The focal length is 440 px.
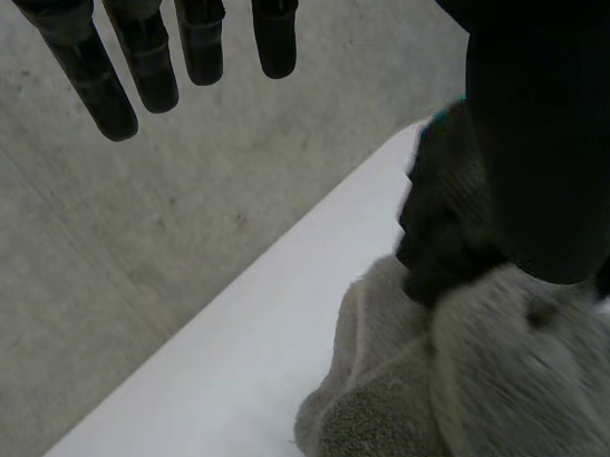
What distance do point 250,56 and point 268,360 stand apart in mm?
552

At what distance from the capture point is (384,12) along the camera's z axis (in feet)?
3.18

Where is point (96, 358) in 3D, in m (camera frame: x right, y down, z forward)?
(-0.299, 0.187, 0.612)

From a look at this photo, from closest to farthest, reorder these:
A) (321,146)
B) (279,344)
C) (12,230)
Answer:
(279,344) → (12,230) → (321,146)

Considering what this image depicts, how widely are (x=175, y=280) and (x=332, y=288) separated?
0.29 m

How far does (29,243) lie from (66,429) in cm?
26.2

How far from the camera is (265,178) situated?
782 millimetres

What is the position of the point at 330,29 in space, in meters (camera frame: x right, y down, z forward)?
(0.051, -0.402, 0.882)

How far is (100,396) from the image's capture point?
0.61 metres

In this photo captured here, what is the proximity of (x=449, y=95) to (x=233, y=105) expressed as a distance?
594mm

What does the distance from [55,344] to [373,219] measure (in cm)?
47.1

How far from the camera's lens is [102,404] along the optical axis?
0.61 m

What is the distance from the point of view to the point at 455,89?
3.603 feet

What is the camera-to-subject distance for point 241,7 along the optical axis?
76.8cm

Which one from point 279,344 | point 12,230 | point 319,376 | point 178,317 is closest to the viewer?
point 319,376

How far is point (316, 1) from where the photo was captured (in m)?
0.86

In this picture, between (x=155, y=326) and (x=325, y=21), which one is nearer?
(x=155, y=326)

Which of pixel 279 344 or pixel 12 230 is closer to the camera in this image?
pixel 279 344

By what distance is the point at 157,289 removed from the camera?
0.67m

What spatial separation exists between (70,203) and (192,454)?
39.5 centimetres

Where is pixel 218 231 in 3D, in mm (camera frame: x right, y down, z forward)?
(-145, 5, 726)

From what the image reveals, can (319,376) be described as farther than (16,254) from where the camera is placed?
No

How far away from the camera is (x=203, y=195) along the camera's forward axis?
2.345 feet
